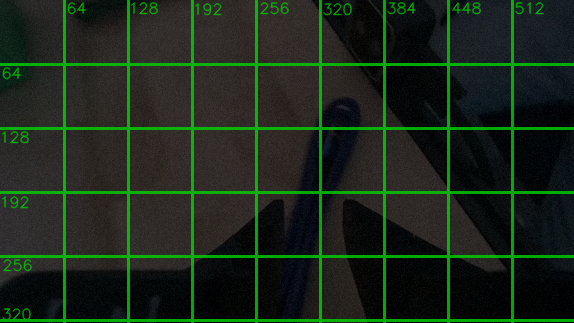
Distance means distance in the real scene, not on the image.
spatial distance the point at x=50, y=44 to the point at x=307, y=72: 0.235m
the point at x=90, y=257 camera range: 0.178m
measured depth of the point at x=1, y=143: 0.221m
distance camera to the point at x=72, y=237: 0.185m
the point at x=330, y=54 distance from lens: 0.214m
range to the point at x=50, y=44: 0.258m
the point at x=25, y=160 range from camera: 0.212m
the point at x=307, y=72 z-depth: 0.210m
